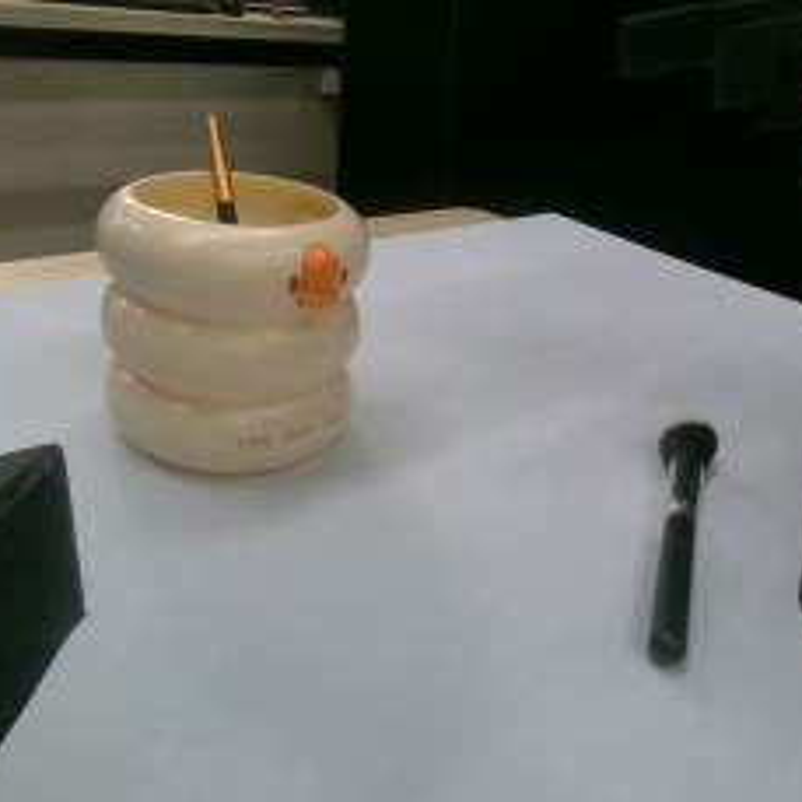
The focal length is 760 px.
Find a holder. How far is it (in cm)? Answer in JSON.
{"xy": [229, 320], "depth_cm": 26.4}
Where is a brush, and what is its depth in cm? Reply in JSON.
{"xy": [674, 537], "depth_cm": 28.2}
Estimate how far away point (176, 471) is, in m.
0.30
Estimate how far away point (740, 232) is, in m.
1.05
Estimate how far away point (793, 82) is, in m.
0.23
